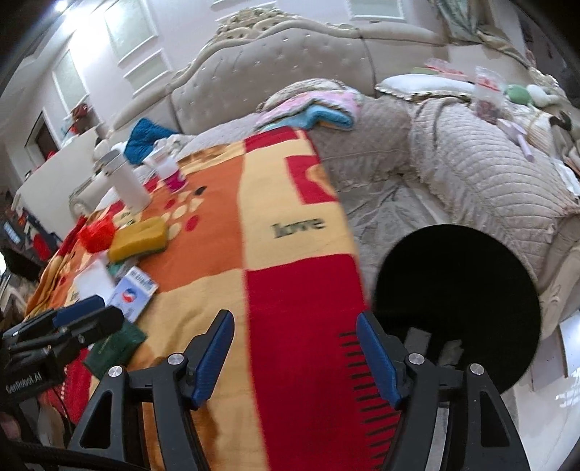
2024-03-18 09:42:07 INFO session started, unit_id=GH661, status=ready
Distance of the black bin at pixel <456, 290> from the lens? [m] 0.240 metres.
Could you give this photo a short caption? Gripper over a colourful tablecloth beside a sofa
Point <361, 154> vs point <237, 330>: is the first one nearer the camera? Answer yes or no. No.
Distance from camera: which is greater, point <443, 242> or point <450, 150>? Point <450, 150>.
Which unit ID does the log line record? GH661
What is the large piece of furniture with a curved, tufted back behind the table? A sofa
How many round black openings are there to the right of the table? One
